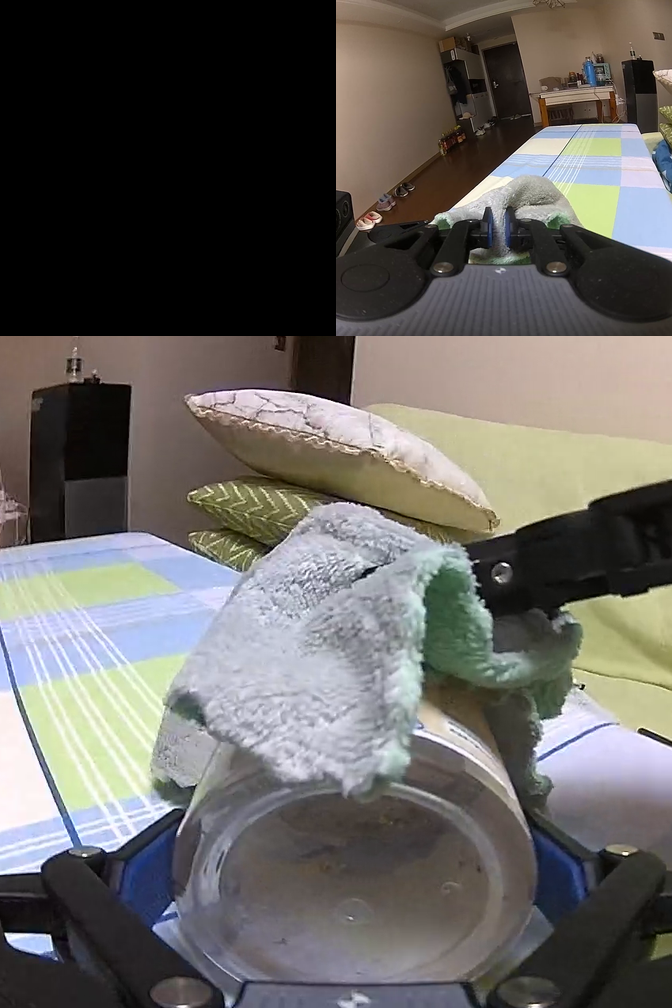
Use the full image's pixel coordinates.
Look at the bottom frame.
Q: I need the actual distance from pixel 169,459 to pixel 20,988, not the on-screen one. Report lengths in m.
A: I get 2.615m.
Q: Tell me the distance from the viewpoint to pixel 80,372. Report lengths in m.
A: Looks like 2.170m.
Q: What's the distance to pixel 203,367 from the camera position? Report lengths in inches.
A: Approximately 94.2in.
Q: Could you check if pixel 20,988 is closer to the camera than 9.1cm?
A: yep
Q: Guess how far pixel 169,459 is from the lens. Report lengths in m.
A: Around 2.390m.
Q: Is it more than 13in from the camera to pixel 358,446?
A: yep
